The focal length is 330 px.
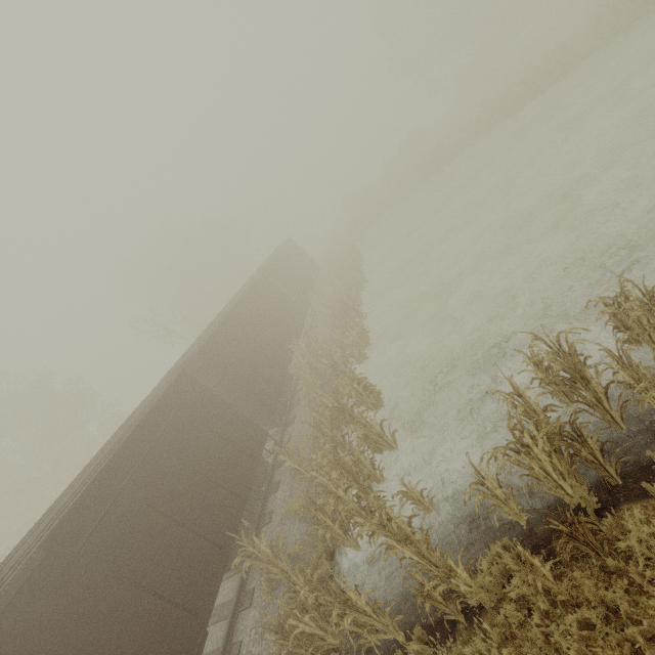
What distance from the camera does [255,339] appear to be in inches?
574

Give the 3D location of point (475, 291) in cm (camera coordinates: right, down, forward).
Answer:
(551, -135, 1220)

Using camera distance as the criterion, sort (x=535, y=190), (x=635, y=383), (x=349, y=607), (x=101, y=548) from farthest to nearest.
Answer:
(x=535, y=190), (x=101, y=548), (x=349, y=607), (x=635, y=383)

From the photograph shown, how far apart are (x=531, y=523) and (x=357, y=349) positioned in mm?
9141

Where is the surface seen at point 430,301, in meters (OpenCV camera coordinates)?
(4.49, -1.14, 14.28)

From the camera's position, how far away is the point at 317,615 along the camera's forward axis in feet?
20.6

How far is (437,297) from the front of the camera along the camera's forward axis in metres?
14.1

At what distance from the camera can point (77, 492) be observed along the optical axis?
6.79 m

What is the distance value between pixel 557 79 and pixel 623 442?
79.3 feet

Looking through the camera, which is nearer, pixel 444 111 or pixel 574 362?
pixel 574 362

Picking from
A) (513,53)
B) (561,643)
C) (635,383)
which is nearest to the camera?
(561,643)

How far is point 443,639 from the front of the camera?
4723mm

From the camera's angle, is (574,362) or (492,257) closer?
(574,362)

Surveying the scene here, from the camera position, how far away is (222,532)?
8.25 meters

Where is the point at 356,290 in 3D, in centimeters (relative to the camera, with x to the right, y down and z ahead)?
(181, -232, 2036)

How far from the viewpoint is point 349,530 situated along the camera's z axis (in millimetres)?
8164

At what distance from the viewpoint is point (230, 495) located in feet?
29.6

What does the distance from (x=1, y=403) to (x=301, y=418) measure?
29.2 metres

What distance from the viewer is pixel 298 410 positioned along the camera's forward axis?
548 inches

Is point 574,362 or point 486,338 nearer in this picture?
point 574,362

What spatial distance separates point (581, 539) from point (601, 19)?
26.4 metres
